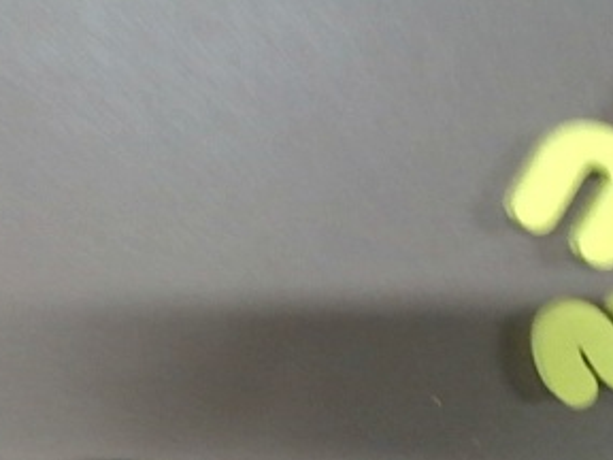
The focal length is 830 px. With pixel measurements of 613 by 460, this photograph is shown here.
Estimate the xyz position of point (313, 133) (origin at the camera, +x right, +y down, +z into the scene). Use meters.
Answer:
(0.001, -0.020, 0.175)

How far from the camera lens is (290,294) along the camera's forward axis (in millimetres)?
177

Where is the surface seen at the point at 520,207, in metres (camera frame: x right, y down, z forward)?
(0.041, -0.005, 0.170)

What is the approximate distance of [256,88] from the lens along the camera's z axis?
174 millimetres

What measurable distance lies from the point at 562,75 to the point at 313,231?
5.9 centimetres

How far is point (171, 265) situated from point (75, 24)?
0.056m

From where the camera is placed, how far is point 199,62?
17.3cm

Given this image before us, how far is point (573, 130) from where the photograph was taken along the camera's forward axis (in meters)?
0.169

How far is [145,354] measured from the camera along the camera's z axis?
17.7 centimetres

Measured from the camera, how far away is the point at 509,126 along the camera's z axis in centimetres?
17.6

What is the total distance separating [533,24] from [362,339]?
2.88 inches

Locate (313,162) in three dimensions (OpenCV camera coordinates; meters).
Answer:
(0.001, -0.014, 0.175)

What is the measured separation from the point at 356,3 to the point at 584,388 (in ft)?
0.295

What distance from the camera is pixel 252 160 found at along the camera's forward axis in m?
0.175

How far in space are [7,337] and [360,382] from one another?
77 millimetres

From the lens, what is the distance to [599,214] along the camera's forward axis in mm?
171

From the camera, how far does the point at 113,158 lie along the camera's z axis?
0.570 ft

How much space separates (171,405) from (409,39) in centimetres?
9.2
